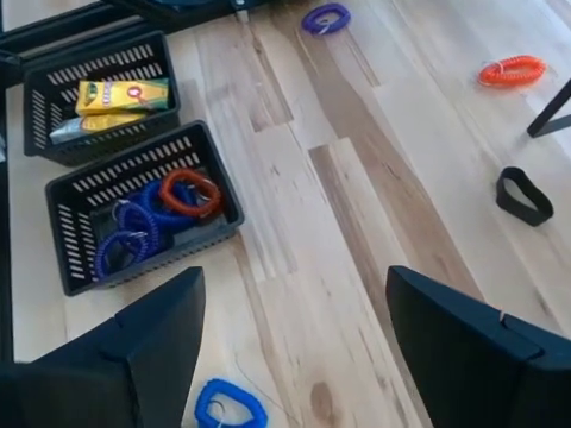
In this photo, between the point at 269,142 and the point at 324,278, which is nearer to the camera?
the point at 324,278

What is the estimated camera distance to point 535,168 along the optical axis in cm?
36.6

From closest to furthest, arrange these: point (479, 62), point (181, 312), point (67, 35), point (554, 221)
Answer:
point (181, 312) < point (554, 221) < point (479, 62) < point (67, 35)

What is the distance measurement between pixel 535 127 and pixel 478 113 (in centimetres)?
5.2

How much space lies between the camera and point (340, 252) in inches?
13.73

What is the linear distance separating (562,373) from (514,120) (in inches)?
15.71

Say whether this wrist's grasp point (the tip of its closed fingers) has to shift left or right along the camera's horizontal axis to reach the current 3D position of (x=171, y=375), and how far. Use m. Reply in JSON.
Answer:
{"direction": "left", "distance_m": 0.028}

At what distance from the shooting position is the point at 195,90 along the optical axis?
0.43 metres

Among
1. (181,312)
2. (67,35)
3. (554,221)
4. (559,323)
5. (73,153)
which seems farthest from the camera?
(67,35)

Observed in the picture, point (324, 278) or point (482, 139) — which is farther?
point (482, 139)

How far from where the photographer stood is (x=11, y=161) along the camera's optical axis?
416mm

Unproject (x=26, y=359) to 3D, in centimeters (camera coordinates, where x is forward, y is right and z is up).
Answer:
(33.1, -23.2, -13.1)

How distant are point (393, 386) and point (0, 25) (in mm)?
649

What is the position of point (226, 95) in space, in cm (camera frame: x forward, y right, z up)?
(42.8, -6.6, 13.2)

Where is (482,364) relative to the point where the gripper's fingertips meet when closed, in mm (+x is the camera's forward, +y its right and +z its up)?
(-41, 29, -8)

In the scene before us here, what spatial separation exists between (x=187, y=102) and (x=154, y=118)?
0.259 feet

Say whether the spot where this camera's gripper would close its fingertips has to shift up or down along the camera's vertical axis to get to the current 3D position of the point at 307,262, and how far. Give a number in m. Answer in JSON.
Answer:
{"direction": "down", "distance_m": 0.025}

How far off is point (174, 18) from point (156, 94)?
12.9cm

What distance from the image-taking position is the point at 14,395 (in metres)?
0.03

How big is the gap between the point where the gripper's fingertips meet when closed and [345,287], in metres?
0.24

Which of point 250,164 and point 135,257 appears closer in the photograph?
point 135,257

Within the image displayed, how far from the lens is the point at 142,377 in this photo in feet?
0.20

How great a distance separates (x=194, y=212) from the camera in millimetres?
356

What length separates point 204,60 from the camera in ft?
1.49

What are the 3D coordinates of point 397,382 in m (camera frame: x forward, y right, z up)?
(0.304, 0.088, -0.132)

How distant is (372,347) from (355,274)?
0.06 metres

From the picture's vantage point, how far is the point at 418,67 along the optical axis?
423 mm
